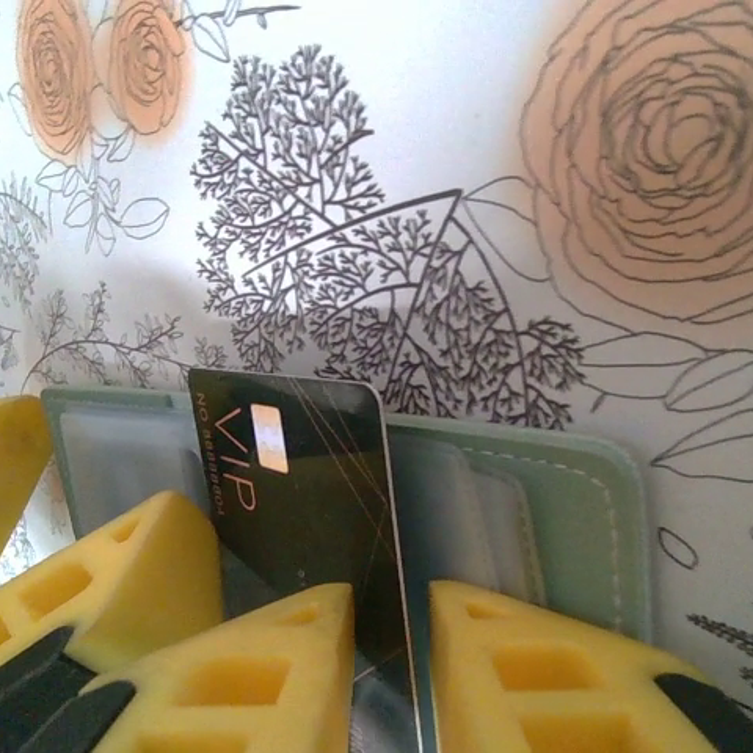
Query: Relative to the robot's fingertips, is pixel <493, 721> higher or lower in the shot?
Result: lower
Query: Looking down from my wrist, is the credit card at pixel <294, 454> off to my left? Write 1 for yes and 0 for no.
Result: 1
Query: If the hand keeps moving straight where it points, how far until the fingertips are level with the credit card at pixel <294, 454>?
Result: 0.020 meters
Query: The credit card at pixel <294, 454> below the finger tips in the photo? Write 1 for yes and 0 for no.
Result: 0
